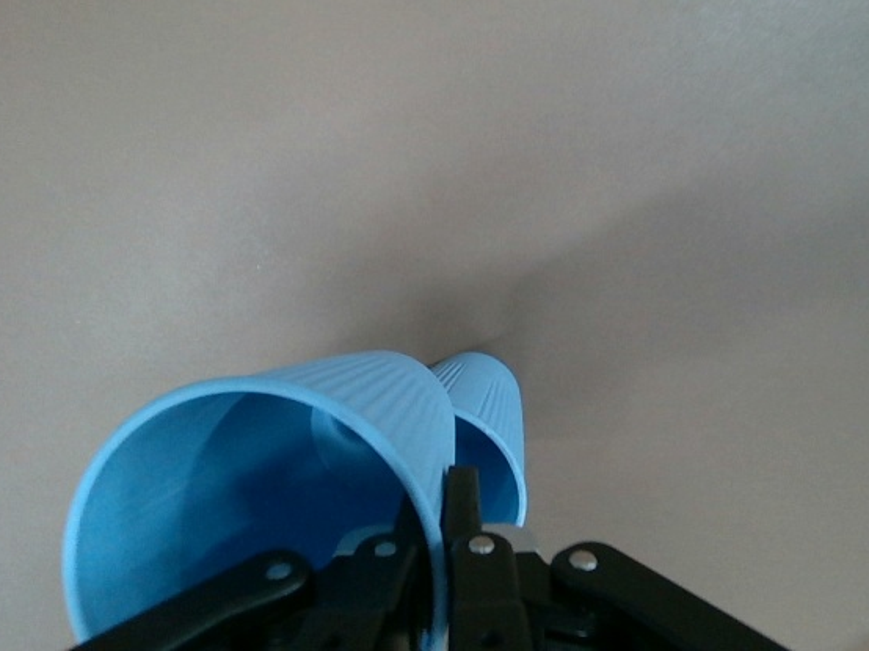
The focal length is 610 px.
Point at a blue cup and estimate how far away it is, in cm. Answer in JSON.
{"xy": [301, 455], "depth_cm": 21.2}
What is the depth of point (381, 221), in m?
0.34
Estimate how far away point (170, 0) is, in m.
0.33
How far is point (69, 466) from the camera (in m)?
0.41
